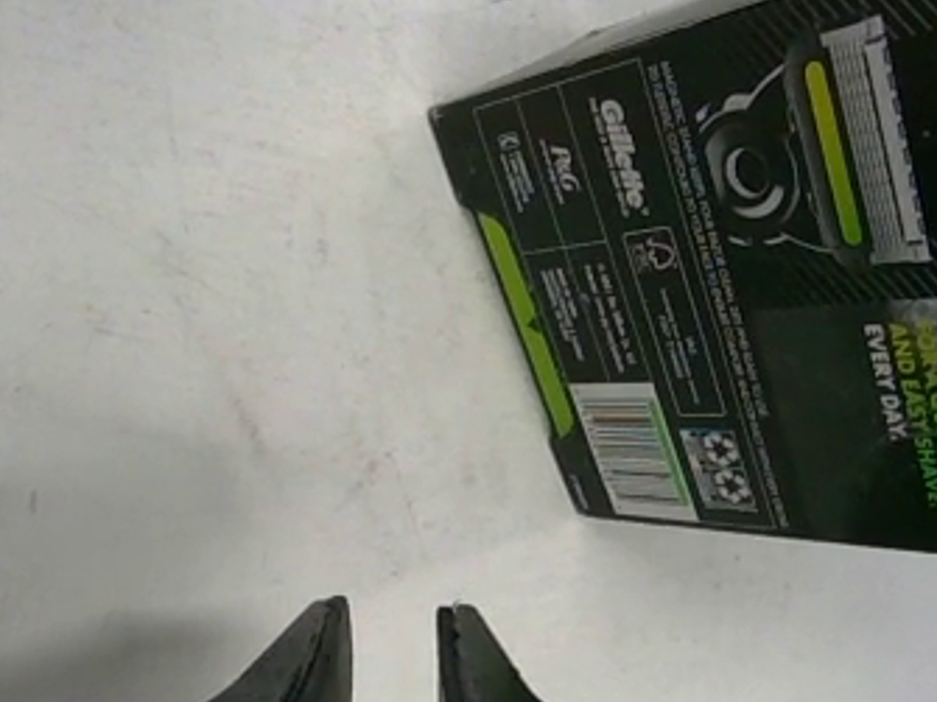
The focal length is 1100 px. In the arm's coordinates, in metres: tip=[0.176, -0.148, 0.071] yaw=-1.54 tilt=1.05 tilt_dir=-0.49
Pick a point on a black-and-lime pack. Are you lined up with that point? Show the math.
Black-and-lime pack: pixel (924, 241)
Where the gripper would land if lowered vertically: (199, 581)
Gap right in the image: about 0.066 m
Gap up in the image: about 0.054 m
Image right, in the arm's axes = (cos(yaw), sin(yaw)) = (cos(-1.54), sin(-1.54)) = (0.031, -1.000)
Image up, in the arm's axes = (-sin(yaw), cos(yaw)) = (1.000, 0.031)
Move = gap right * image right + gap up * image up = 0.066 * (0.031, -1.000) + 0.054 * (1.000, 0.031) = (0.056, -0.064) m
New position = tip + move = (0.176, -0.148) + (0.056, -0.064) = (0.232, -0.212) m
Length of the move = sqrt(0.056^2 + (-0.064)^2) = 0.085 m
Lined up (within 0.02 m)? 0.085 >= 0.02, so no
